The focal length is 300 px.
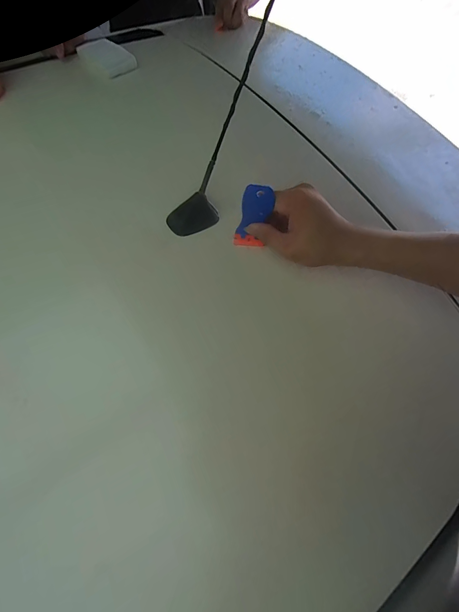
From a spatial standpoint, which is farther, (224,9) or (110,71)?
(224,9)

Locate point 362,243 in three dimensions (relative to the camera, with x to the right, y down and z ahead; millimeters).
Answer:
(144, -68, 330)

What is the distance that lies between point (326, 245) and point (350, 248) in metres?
0.025

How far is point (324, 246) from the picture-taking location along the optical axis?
0.340 m

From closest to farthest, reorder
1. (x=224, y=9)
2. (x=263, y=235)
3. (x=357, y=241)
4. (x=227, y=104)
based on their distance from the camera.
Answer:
(x=357, y=241) < (x=263, y=235) < (x=227, y=104) < (x=224, y=9)

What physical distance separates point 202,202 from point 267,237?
0.101 meters

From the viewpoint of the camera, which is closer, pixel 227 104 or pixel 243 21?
pixel 227 104

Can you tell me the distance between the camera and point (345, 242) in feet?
1.094

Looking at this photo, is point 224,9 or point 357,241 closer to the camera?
point 357,241

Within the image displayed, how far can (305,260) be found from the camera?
0.353m

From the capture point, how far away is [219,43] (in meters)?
0.647

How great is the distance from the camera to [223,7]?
2.018ft

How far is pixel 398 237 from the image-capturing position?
0.318m

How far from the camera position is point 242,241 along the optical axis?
40.1 centimetres

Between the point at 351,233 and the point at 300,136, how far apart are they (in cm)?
26.0

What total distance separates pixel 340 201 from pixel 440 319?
0.715ft

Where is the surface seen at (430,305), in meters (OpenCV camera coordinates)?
(0.278, 0.000, 0.422)

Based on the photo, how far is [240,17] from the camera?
0.648m

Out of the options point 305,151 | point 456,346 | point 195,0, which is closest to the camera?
point 456,346

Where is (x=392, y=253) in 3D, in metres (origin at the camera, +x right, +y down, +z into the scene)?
(0.174, -0.056, 0.325)

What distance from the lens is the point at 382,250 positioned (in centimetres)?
32.7

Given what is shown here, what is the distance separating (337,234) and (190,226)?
18.6 centimetres
